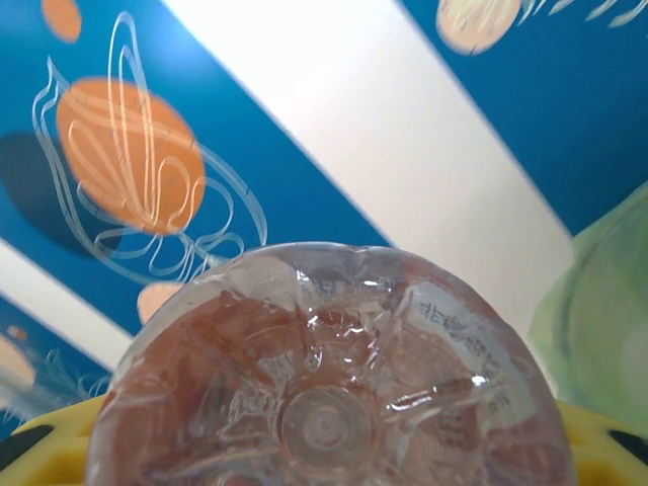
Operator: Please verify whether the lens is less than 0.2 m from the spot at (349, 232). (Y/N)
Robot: N
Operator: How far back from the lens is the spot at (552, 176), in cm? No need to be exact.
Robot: 29 cm
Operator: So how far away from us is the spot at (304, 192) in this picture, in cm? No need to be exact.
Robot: 36 cm
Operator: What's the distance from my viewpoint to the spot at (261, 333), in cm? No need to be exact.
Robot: 7 cm
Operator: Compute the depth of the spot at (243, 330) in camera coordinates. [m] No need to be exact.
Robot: 0.07 m
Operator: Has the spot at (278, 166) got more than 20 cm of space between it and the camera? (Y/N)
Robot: Y
